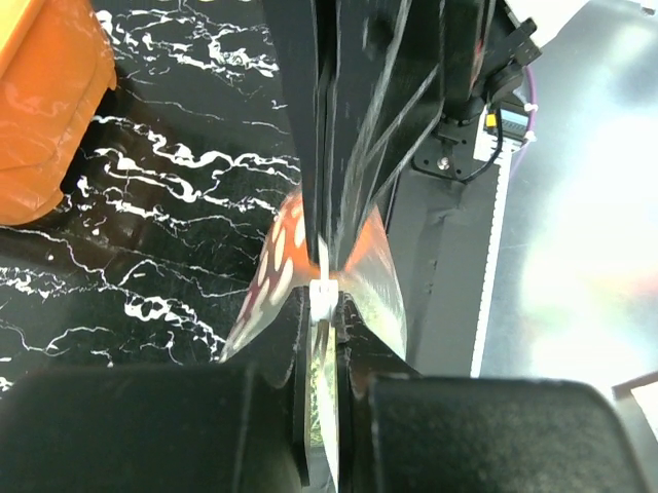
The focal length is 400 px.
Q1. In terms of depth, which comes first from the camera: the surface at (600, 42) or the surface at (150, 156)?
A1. the surface at (150, 156)

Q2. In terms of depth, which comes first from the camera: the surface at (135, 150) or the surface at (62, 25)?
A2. the surface at (62, 25)

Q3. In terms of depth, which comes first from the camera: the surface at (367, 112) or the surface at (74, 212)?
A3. the surface at (367, 112)

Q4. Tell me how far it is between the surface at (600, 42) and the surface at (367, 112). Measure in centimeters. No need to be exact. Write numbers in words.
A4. sixty-two centimetres

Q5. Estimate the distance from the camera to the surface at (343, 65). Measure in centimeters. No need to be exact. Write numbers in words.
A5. eleven centimetres

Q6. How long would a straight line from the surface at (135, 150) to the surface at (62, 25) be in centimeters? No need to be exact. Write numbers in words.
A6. thirteen centimetres

